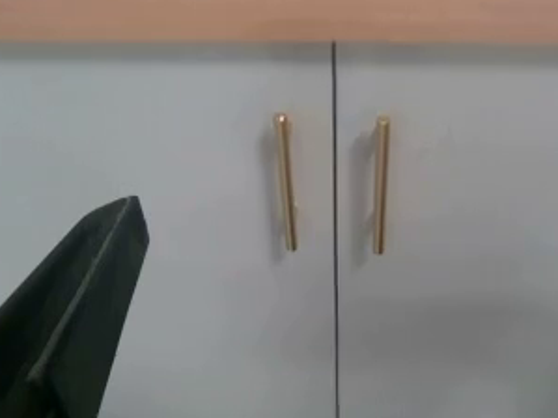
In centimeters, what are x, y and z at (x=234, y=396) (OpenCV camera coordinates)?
(-6.1, 26.0, 83.7)

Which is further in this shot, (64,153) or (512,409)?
(512,409)

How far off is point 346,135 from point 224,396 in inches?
18.33

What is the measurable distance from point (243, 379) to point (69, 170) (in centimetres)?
37.1

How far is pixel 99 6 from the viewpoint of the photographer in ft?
1.628

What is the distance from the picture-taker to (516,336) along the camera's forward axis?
27.26 inches

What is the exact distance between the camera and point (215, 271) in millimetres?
667

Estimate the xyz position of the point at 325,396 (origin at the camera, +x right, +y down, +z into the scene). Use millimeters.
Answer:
(64, 258, 821)

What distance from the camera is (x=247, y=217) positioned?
0.609 metres

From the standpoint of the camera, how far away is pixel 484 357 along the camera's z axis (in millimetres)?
727

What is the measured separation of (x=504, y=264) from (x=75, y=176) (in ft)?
1.427

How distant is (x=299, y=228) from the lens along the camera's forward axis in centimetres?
61.2

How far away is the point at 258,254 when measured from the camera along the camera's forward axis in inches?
25.30

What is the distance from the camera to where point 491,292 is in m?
0.645

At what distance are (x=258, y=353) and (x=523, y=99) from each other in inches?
17.65

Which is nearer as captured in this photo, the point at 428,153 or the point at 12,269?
the point at 428,153

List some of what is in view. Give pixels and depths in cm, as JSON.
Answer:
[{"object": "cabinet doors", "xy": [323, 256], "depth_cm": 63.7}]

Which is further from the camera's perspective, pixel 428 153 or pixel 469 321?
pixel 469 321
